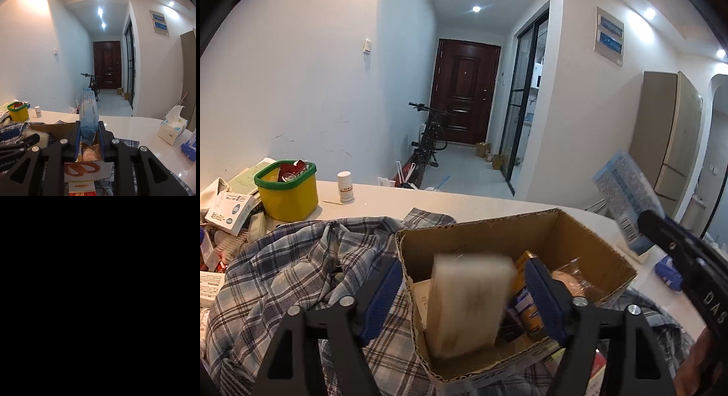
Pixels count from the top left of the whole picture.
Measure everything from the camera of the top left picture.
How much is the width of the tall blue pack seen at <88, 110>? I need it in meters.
0.024 metres

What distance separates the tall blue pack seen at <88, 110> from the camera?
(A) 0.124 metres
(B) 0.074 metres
(A) 0.124 metres

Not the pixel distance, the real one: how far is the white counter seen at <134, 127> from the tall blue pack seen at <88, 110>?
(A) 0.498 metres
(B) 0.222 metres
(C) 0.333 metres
(C) 0.333 metres

